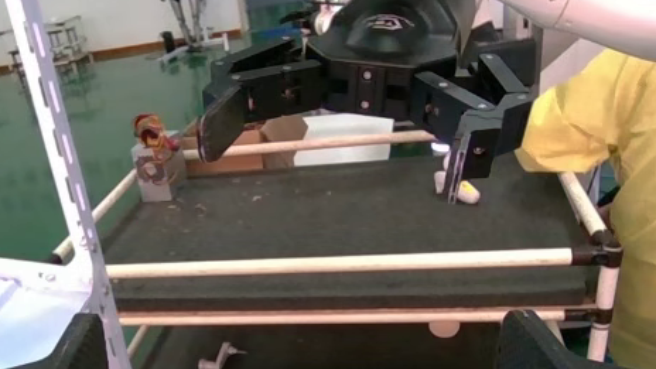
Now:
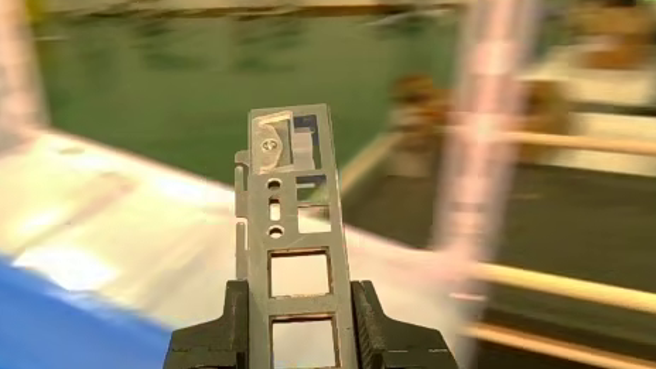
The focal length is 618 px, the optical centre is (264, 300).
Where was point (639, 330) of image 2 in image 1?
[328, 287]
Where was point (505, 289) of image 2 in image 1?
[224, 278]
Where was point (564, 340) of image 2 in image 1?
[276, 308]
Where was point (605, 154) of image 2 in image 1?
[322, 150]
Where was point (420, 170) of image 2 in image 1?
[163, 194]
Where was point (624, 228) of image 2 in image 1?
[329, 209]
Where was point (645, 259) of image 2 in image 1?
[340, 230]
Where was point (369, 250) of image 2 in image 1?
[24, 272]
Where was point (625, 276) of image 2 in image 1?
[324, 247]
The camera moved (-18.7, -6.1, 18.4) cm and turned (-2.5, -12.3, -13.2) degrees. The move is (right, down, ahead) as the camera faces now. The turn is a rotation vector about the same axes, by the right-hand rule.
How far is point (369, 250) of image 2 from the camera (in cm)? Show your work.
Match in image 1: (24, 272)
Lens distortion: small
Corrected for the turn = (24, 272) rotated by (2.5, 12.3, 13.2) degrees = (180, 211)
Parallax in x = 180 - 369 = -189 px
Pixels from centre = 180 - 264 = -84 px
Depth = (focal length * move right - pixels from centre * move ahead) / parallax = (618 * (-18.7) - (-84) * 18.4) / (-189) = (-11556.6 - (-1545.6)) / (-189) = -10011 / (-189) = 53.0 cm
